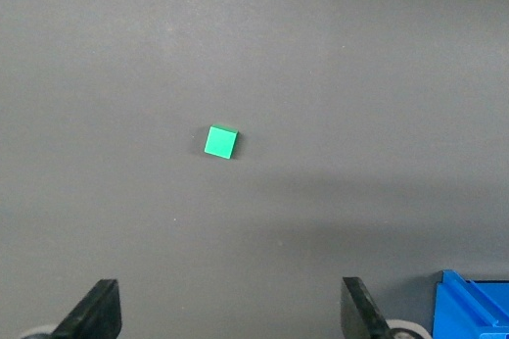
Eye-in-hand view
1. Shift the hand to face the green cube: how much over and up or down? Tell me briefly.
Move 3.8 centimeters left and 5.7 centimeters up.
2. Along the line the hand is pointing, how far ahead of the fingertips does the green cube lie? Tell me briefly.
The green cube is 36.0 centimeters ahead.
